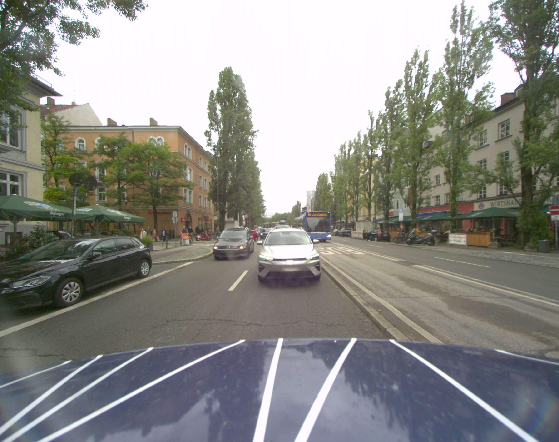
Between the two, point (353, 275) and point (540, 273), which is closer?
point (353, 275)

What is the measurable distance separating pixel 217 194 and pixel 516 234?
1308 inches

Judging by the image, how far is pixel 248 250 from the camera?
11.2 meters

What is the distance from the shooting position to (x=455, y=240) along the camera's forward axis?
15703 mm

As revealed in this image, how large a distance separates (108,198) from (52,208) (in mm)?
21838

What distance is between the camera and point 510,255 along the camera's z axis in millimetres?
12123

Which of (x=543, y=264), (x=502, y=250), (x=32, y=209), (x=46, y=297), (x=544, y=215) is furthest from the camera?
(x=544, y=215)

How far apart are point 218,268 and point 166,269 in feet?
7.27

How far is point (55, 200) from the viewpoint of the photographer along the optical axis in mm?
26447

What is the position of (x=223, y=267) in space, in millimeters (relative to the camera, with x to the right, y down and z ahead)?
(-2481, 2049, 9487)

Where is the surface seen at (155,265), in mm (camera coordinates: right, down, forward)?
(-5631, 2040, 9799)

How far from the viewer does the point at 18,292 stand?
392 centimetres

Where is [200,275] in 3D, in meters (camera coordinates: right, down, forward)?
(-2.96, 2.03, 7.98)

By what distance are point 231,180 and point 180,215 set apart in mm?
9413

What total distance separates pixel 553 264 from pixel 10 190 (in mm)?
28624

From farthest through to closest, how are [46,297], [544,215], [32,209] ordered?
1. [544,215]
2. [32,209]
3. [46,297]

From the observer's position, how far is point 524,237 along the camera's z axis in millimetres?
14502

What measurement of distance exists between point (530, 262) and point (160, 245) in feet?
85.6

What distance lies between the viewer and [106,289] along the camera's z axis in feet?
18.2

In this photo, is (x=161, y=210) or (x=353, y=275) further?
(x=161, y=210)

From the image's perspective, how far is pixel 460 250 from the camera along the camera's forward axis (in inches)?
587

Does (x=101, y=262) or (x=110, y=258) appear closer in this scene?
(x=101, y=262)

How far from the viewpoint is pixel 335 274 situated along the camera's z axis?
23.0 feet
